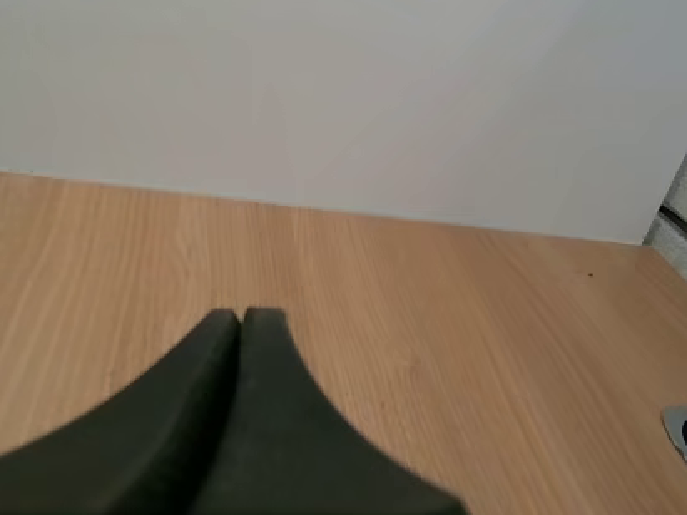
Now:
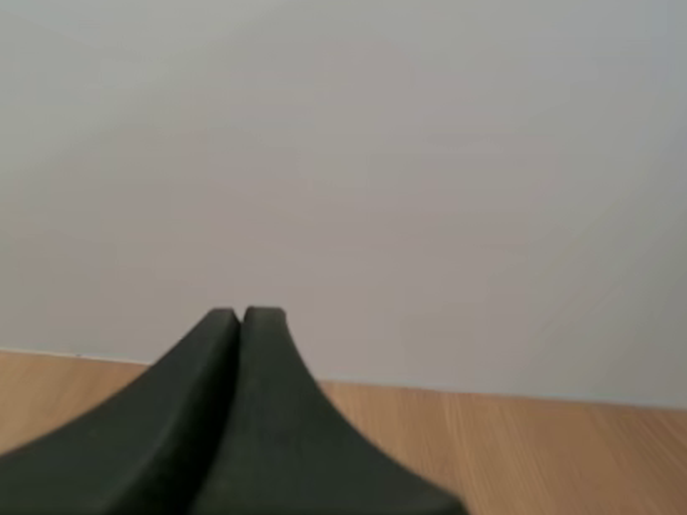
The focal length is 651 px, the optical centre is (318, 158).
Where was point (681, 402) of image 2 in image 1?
[513, 224]
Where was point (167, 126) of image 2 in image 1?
out of view
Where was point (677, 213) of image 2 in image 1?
[540, 42]
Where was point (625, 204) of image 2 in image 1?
[493, 28]
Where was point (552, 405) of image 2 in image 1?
[397, 223]
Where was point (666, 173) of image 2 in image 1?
out of view
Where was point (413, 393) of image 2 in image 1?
[263, 207]
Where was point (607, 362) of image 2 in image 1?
[453, 185]
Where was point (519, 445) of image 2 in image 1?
[361, 257]
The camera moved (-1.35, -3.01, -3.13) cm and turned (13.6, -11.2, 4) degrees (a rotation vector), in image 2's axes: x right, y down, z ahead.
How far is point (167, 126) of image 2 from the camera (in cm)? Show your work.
Same point in image 1: out of view, so can't triangulate
Estimated depth ≈ 46.2 cm
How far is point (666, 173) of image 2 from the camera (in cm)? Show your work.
Same point in image 1: out of view, so can't triangulate
Estimated depth ≈ 45.8 cm
